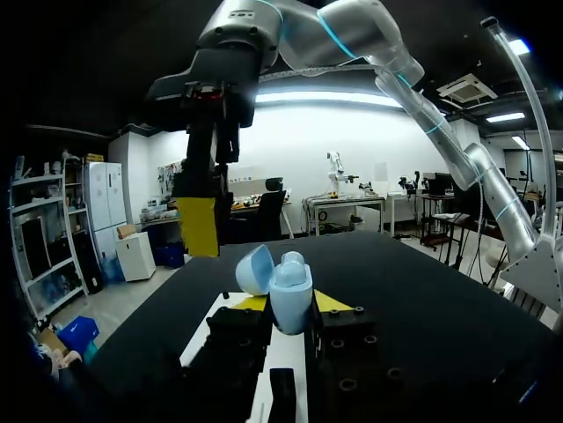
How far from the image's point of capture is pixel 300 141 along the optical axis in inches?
116.13

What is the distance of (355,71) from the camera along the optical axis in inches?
90.92

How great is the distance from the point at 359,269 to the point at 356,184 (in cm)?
270.1

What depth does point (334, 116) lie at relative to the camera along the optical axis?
2.90m

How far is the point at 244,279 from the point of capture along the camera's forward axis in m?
0.09

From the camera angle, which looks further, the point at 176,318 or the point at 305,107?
the point at 305,107

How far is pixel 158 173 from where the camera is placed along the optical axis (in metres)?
2.90

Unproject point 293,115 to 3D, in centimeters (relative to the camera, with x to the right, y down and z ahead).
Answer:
(-2.0, -186.1, 289.0)

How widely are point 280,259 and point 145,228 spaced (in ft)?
10.70

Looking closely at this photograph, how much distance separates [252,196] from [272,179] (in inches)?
38.04

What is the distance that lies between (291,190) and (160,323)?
2.91m

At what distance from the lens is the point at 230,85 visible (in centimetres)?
10.7

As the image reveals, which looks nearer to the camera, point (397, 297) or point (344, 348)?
point (344, 348)

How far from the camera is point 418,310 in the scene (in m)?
0.22

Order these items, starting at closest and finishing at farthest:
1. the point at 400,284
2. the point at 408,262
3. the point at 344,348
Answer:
the point at 344,348 → the point at 400,284 → the point at 408,262

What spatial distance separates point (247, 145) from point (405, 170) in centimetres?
294.7

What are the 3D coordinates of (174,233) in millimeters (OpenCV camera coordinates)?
(-2192, 204, 2890)

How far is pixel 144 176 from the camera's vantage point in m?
2.77

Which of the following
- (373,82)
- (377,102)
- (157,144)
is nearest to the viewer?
(373,82)

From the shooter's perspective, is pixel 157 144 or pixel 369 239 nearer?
pixel 369 239

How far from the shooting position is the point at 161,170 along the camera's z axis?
2.89 metres

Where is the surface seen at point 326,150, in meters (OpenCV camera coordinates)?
(0.550, -1.221, 2.974)

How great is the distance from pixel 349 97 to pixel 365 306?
325.6 centimetres
